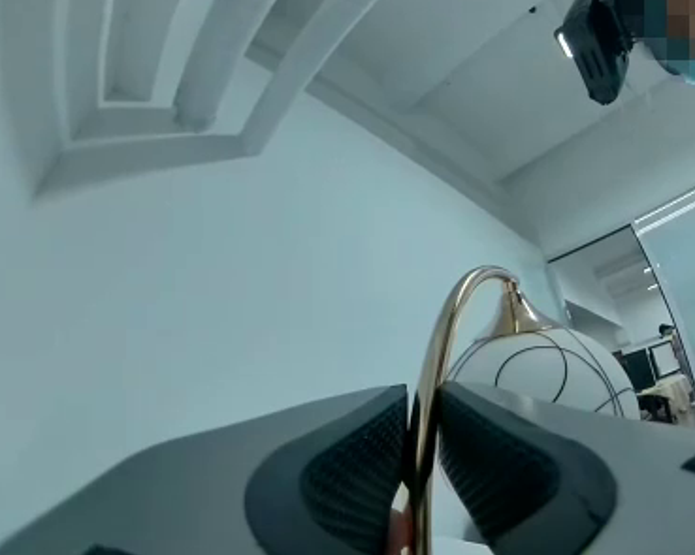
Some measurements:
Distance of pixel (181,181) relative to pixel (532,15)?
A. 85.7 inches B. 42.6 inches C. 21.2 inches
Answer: A. 85.7 inches
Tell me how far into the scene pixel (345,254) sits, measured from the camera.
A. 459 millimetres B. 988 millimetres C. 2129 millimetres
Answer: B. 988 millimetres
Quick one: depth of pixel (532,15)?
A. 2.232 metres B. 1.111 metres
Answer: B. 1.111 metres
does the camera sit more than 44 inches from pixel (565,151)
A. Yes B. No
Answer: A. Yes
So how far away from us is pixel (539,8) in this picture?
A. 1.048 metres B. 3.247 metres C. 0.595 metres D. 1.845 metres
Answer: A. 1.048 metres
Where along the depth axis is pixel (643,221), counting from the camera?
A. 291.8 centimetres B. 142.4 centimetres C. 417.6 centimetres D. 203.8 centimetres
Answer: B. 142.4 centimetres
